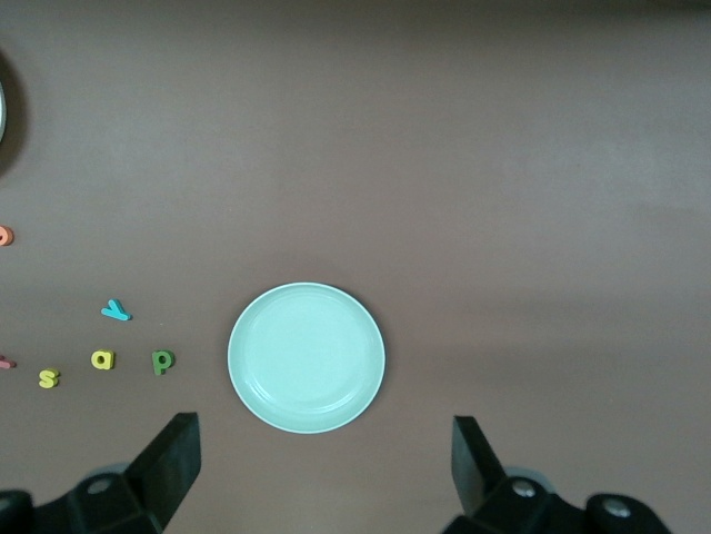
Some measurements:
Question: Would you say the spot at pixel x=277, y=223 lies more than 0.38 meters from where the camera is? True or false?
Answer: True.

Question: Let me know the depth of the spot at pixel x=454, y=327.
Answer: Approx. 0.562 meters.

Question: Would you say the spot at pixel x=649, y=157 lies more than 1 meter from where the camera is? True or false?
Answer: False.

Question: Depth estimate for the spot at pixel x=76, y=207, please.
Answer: Approx. 0.544 meters.

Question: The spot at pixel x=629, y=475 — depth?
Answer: Approx. 0.586 meters.

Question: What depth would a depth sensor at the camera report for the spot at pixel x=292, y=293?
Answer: Approx. 0.545 meters.

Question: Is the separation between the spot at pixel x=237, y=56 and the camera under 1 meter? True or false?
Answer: True.

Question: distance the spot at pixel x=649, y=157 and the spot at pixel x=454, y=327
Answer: Approx. 0.323 meters.

